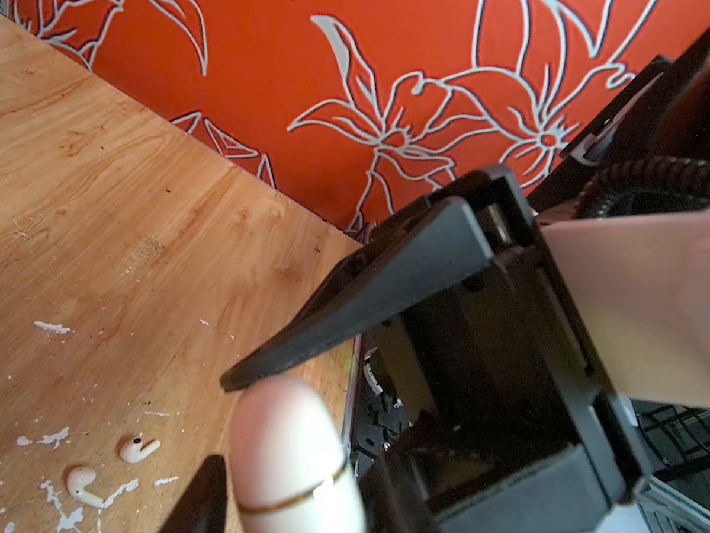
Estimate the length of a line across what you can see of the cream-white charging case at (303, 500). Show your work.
Physical size ~ 2.1 cm
Endpoints: (240, 518), (358, 486)
Apparent size = sqrt((358 - 240)**2 + (518 - 486)**2) = 122 px
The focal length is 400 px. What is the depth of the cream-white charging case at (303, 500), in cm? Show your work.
Distance = focal length * physical size / apparent size = 400 * 2.1 / 122 = 6.9 cm
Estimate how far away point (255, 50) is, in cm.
63.0
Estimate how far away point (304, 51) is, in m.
0.616
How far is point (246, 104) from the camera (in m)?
0.680
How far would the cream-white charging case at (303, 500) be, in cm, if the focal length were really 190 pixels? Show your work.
Distance = focal length * physical size / apparent size = 190 * 2.1 / 122 = 3.3 cm
